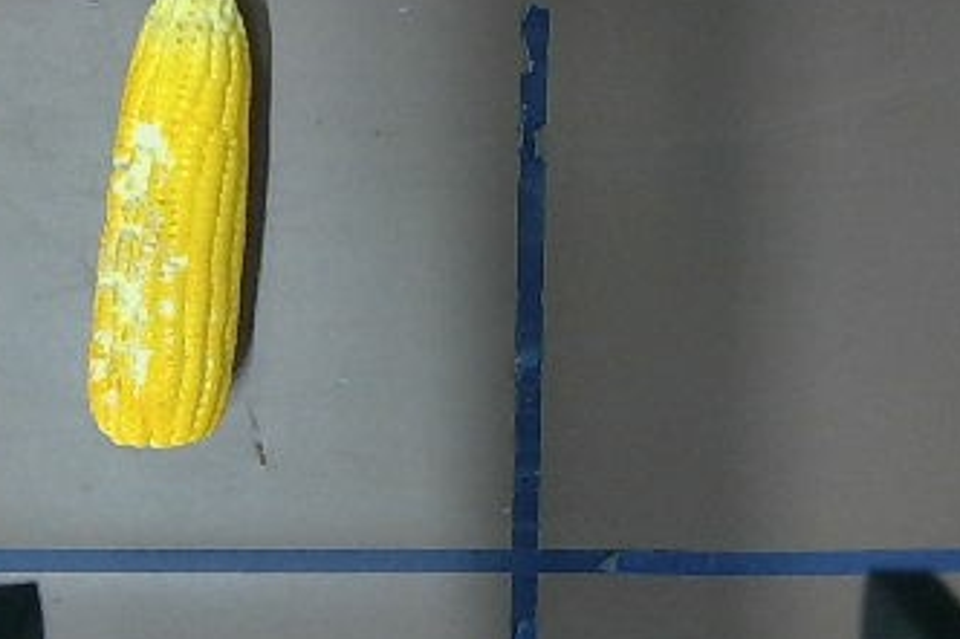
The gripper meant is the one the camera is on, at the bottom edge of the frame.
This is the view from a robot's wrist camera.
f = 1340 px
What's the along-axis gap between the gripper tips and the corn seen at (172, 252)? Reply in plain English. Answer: Depth-wise, along the approach, the corn seen at (172, 252) lies in front of the fingers by 30 centimetres.
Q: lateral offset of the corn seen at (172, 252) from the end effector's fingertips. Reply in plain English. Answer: The left-right offset of the corn seen at (172, 252) with respect to the end effector is 7 centimetres left.
